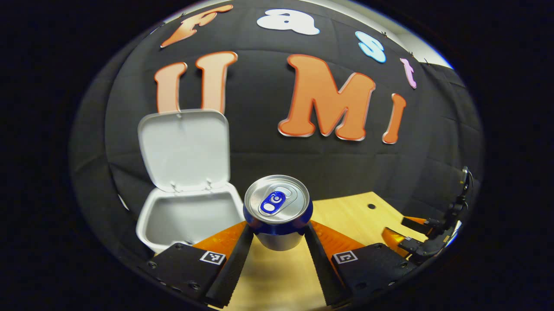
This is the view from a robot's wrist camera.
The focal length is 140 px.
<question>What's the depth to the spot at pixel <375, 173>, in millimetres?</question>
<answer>647 millimetres</answer>
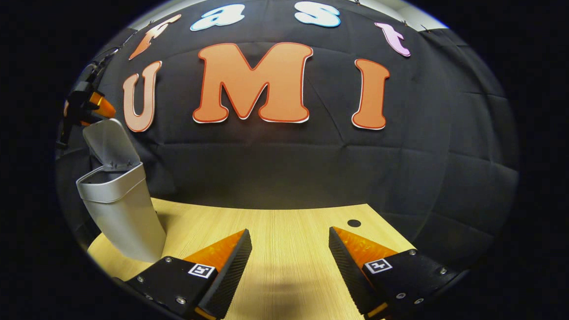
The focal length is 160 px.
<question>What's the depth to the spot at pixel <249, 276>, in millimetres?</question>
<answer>299 millimetres</answer>
